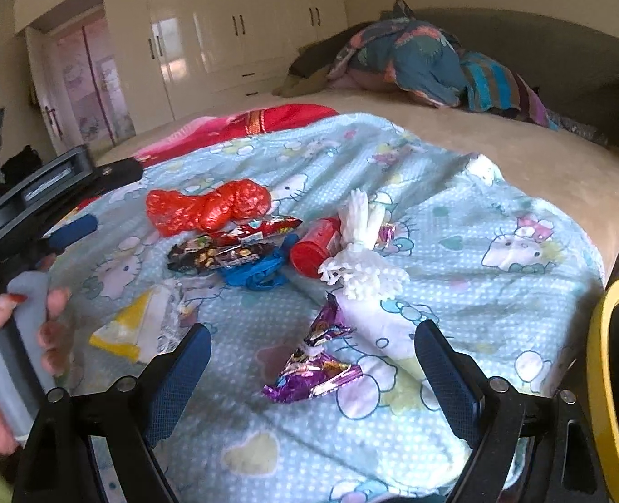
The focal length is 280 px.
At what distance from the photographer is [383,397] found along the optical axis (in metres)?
0.158

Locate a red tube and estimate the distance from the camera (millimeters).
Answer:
(316, 245), 225 millimeters

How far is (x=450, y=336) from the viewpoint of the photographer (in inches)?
7.17

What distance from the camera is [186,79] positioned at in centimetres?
206.8

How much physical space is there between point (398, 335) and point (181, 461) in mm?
165

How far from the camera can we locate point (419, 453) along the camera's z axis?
134 millimetres

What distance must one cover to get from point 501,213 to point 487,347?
0.195 metres

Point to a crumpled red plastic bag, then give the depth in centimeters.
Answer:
(209, 207), 29.9 centimeters

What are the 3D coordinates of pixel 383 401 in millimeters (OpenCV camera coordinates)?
(48, 96, 156)

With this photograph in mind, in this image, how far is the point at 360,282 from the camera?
182mm

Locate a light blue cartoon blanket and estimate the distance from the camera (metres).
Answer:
(468,257), 0.248 metres

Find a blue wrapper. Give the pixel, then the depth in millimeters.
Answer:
(259, 275), 242 millimeters

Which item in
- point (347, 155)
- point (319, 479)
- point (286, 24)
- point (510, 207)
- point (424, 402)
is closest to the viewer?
point (319, 479)

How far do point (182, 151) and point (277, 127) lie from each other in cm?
26.0

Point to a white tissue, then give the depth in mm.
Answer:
[364,257], 203 mm

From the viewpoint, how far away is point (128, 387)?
0.211 feet

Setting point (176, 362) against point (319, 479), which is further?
point (319, 479)

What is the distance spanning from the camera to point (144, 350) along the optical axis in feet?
0.536

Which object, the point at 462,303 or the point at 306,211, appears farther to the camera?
the point at 306,211

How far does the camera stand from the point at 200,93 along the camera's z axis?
221.1 centimetres

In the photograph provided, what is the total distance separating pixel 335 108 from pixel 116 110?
10.025ft

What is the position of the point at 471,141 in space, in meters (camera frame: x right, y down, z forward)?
(0.403, -0.275, 0.572)

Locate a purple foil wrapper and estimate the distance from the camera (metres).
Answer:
[314,366], 0.168 metres
